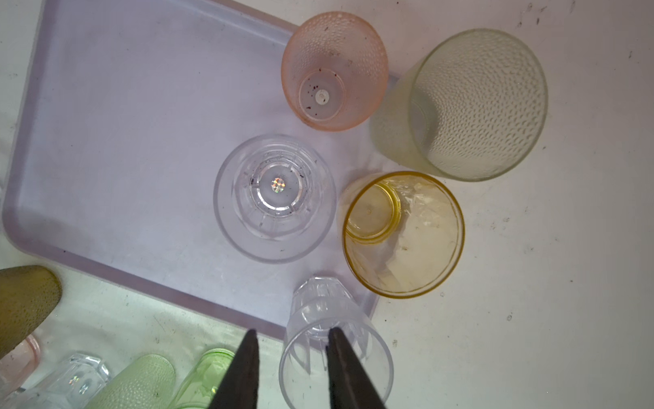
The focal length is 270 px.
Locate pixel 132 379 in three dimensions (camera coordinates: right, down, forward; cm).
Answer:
(-18.2, 15.3, 23.9)

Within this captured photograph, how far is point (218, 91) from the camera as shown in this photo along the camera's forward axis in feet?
0.803

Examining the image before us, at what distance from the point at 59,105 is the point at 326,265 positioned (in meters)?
0.301

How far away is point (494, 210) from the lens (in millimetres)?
305

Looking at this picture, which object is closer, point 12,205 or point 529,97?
point 529,97

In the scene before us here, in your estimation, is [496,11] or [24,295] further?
[496,11]

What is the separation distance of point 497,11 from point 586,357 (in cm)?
35.1

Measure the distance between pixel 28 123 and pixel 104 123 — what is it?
75 millimetres

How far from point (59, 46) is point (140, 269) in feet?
0.708

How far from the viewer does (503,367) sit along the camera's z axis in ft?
1.101

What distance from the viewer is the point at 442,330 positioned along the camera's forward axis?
0.319 metres

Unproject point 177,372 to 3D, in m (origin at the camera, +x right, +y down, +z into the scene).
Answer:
(-0.164, 0.172, 0.286)

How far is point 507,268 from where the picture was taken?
1.041 feet

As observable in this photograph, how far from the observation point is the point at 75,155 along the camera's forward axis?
234mm

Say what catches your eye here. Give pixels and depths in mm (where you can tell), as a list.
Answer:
- lilac tray [118, 115]: 234 mm
- pink glass [332, 69]
- taller yellow-green glass [471, 102]

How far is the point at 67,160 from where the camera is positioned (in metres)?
0.233

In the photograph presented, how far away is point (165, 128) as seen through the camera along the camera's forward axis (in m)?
0.243

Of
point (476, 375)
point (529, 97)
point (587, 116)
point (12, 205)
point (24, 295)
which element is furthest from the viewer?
point (476, 375)
